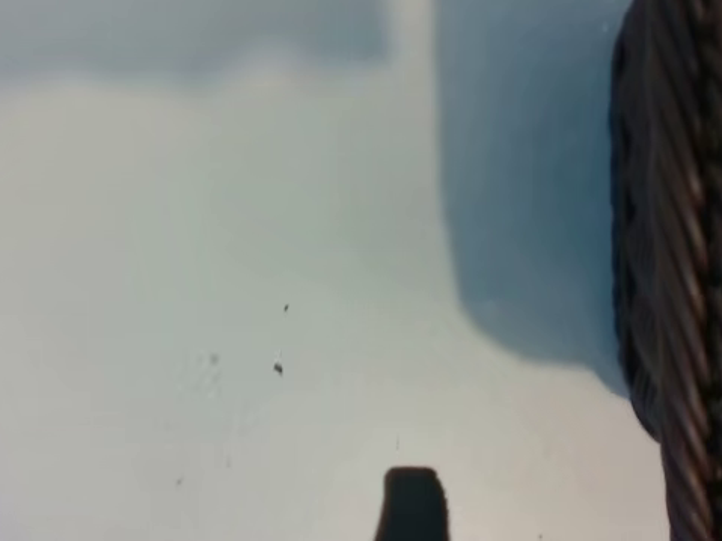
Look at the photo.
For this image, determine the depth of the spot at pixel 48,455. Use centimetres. approx. 24.3 cm
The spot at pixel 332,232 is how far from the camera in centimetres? approx. 24.1 cm
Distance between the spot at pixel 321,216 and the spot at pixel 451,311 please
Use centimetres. approx. 5.1 cm
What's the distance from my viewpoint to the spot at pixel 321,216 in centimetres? approx. 24.0 cm
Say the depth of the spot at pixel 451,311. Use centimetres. approx. 24.9 cm
